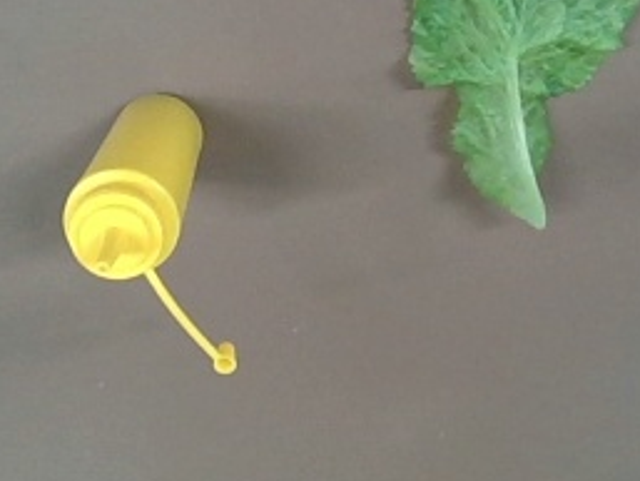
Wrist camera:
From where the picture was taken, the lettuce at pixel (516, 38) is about 49.0 centimeters away.
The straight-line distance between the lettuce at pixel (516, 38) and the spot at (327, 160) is 12.4 centimeters.
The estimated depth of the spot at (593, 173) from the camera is 54.7 centimeters.
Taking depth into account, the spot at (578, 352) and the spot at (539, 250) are 7.5 centimeters apart.
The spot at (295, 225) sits 55.2 centimeters from the camera.
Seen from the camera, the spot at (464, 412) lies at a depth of 60.6 centimeters.
